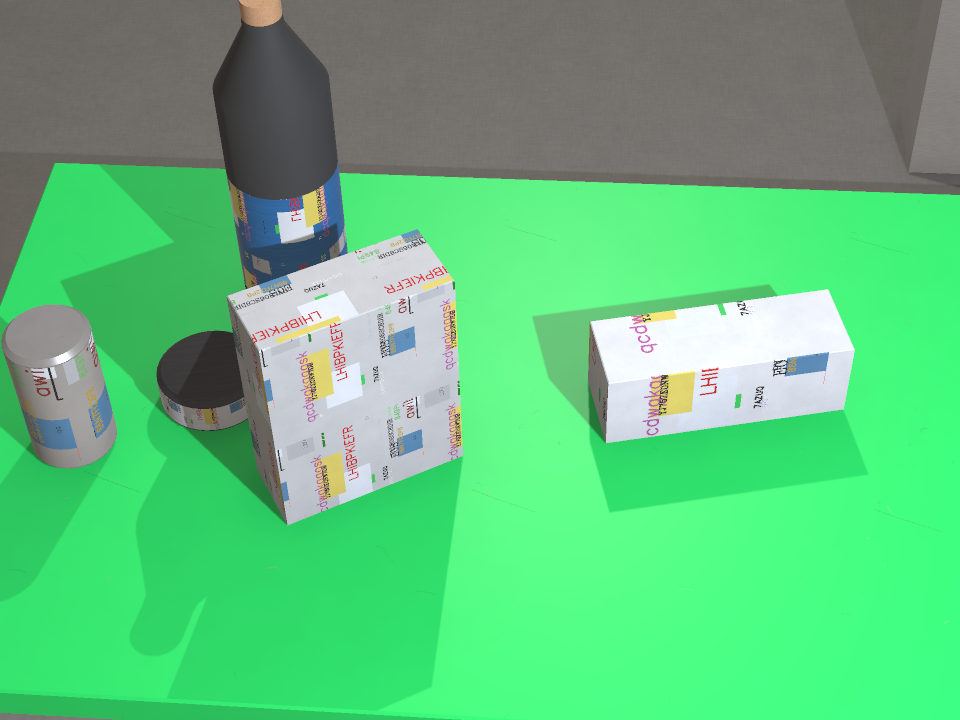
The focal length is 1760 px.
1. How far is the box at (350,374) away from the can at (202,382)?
0.19 m
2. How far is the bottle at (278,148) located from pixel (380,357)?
0.19 m
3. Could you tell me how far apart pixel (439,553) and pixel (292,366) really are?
0.19 m
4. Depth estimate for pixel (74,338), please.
1.30 m
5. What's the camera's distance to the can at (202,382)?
1.39 m
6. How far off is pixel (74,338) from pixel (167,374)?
0.11 m
